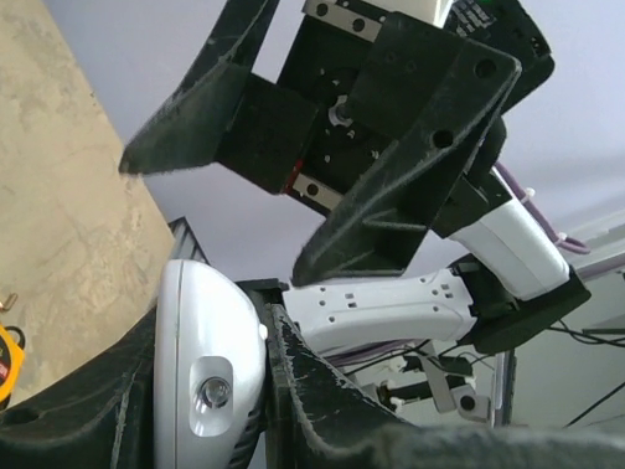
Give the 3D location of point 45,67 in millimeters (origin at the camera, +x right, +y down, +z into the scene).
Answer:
(-293, -183, 548)

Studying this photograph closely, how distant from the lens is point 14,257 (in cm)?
38.6

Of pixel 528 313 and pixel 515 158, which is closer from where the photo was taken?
pixel 528 313

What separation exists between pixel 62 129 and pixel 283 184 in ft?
1.235

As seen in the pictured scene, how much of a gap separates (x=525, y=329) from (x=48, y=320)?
44.1 cm

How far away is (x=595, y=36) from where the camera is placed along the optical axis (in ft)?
2.471

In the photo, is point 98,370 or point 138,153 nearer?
point 98,370

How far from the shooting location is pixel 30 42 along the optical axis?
1.755 feet

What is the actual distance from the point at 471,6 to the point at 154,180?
22.44 inches

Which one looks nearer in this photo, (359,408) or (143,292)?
(359,408)

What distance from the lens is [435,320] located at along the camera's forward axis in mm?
536

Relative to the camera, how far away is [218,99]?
0.785 feet

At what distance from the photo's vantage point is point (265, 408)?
0.312ft

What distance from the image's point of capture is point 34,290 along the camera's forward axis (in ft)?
1.292

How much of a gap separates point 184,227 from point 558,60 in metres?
0.577

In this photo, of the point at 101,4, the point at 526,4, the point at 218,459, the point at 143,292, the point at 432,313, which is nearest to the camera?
the point at 218,459

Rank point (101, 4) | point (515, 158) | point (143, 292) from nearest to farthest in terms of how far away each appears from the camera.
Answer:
point (143, 292) → point (101, 4) → point (515, 158)

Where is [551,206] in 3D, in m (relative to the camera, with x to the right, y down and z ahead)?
(0.359, -0.043, 0.853)

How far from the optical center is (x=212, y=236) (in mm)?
816

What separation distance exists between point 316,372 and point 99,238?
0.477 m

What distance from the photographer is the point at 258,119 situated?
26.3cm

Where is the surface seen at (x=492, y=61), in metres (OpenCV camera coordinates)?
(0.069, -0.067, 0.213)
